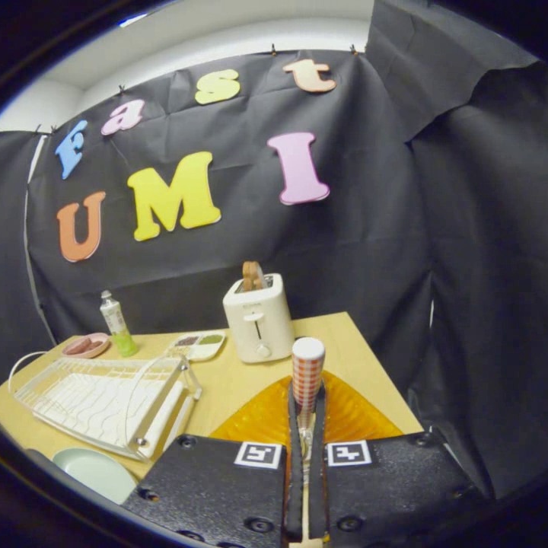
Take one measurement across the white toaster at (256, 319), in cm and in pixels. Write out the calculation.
Actual size ≈ 12.5 cm
Opposite edges: (229, 326), (288, 312)
Apparent size = √((288 − 229)² + (326 − 312)²) = 61 px
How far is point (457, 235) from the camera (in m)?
0.620
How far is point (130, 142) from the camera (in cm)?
63.1
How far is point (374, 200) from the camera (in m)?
0.794
